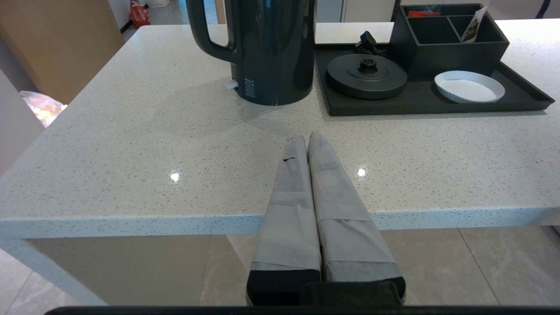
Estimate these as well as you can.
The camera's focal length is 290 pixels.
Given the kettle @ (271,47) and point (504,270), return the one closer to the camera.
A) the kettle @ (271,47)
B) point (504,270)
A
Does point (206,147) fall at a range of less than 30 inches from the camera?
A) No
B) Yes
B
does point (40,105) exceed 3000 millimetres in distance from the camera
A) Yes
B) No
B
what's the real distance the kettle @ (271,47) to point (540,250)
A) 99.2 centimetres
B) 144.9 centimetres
B
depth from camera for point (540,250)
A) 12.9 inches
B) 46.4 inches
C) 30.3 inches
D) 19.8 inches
B
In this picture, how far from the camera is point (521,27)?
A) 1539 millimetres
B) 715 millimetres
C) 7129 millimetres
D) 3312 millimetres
B
